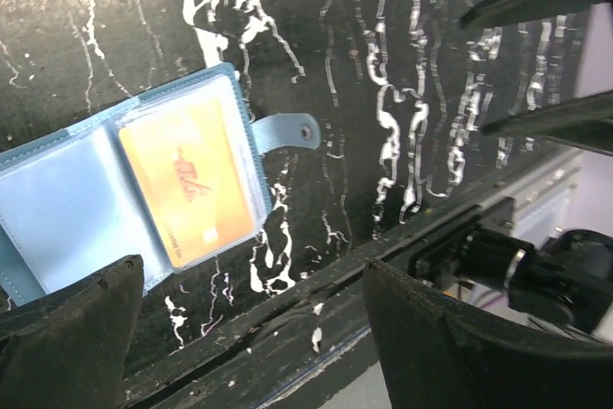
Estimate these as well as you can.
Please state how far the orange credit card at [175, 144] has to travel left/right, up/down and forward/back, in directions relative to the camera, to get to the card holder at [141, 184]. 0.018 m to the left / 0.021 m down / 0.001 m back.
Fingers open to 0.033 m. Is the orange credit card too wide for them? Yes.
